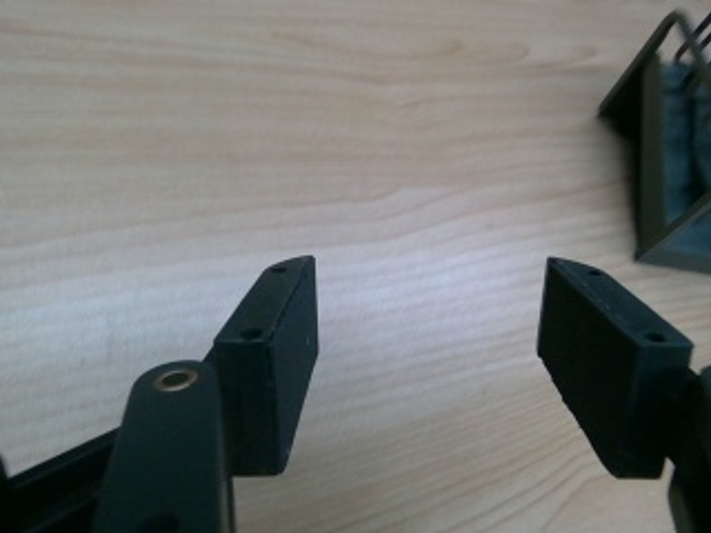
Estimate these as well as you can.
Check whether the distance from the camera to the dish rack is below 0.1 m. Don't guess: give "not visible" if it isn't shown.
No.

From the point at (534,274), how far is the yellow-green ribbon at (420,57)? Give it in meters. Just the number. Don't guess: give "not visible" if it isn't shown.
not visible

